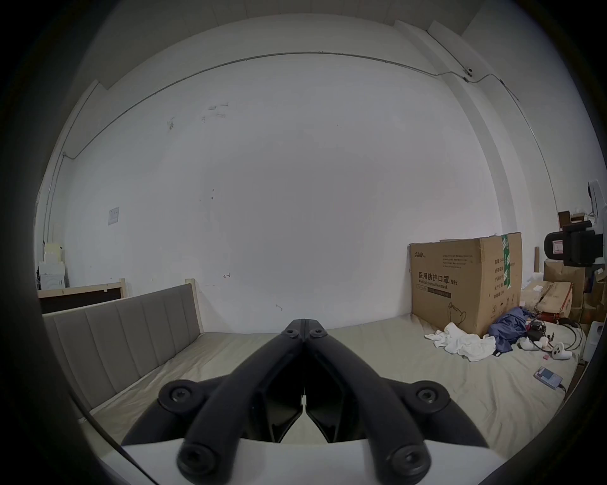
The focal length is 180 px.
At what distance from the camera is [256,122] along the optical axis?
1163mm

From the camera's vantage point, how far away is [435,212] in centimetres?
112.4

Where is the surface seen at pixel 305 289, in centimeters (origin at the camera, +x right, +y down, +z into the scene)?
(1.2, 29.0, 109.5)

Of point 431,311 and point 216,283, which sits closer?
point 431,311

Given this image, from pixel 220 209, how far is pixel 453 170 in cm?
194.3

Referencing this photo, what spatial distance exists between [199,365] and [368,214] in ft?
4.232

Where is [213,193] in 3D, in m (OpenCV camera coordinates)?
(-0.632, -0.348, 1.129)

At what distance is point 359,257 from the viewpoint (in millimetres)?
1109

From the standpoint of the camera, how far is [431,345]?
0.610m

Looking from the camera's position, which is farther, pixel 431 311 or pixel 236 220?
pixel 236 220

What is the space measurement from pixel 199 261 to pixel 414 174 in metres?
1.696

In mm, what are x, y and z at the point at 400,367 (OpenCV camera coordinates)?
(386, 496, 535)

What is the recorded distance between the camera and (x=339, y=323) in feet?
3.543

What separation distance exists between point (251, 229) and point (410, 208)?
1109mm

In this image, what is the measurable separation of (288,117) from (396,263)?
134.1cm

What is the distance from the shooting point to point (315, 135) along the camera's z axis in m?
1.156

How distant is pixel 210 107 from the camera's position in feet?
3.863

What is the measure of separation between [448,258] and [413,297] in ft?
1.508

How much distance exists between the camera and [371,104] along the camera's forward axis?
1172 millimetres

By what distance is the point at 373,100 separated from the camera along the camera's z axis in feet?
3.851
